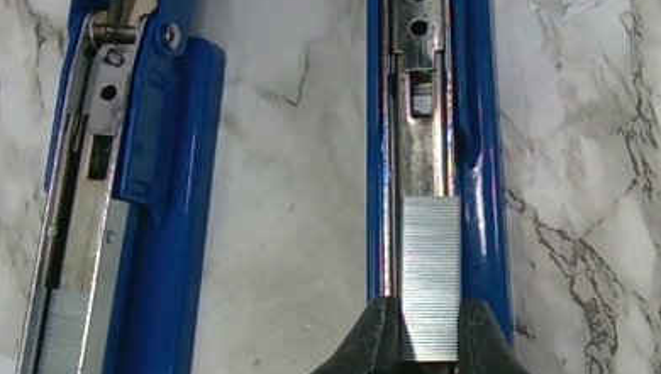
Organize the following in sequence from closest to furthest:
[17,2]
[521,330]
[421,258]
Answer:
[421,258]
[521,330]
[17,2]

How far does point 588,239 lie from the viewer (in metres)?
0.175

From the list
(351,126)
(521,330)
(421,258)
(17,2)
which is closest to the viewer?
(421,258)

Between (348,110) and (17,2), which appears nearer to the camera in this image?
(348,110)

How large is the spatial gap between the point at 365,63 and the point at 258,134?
3.4 centimetres

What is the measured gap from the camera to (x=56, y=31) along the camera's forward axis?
0.225 metres

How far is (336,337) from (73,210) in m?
0.068

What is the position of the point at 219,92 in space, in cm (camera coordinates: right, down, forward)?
(-2.8, -2.5, 20.6)

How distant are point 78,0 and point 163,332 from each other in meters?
0.083

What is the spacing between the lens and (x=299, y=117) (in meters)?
0.201

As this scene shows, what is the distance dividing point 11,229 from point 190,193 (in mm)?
56

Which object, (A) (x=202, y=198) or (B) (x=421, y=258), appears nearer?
(B) (x=421, y=258)

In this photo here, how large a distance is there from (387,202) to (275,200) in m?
0.049

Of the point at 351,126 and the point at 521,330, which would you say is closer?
the point at 521,330

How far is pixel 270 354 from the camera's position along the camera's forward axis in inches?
7.58

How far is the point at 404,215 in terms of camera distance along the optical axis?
15.0cm

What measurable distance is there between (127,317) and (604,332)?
0.383 ft

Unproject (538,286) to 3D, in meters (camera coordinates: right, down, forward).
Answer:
(0.052, 0.025, 0.177)

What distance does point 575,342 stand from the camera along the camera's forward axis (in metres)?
0.172

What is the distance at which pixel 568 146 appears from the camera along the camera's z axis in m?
0.180

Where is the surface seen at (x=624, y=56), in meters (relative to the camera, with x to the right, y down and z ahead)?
(0.075, -0.034, 0.180)

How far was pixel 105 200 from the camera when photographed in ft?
0.594

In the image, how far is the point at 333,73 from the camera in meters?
0.200
